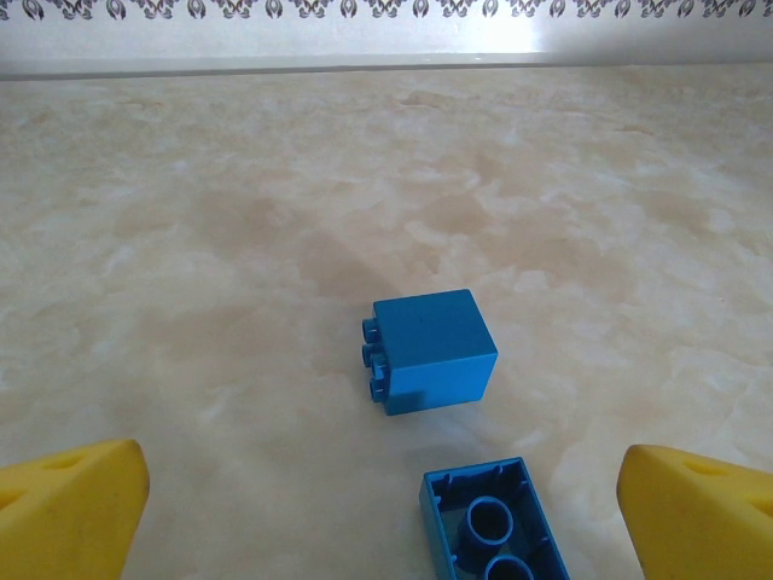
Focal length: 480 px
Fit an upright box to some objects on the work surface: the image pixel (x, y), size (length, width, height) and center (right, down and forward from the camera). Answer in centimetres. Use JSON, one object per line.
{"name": "blue toy brick", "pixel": [437, 349], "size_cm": [4.2, 3.2, 3.2], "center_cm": [1.4, 2.6, 18.1]}

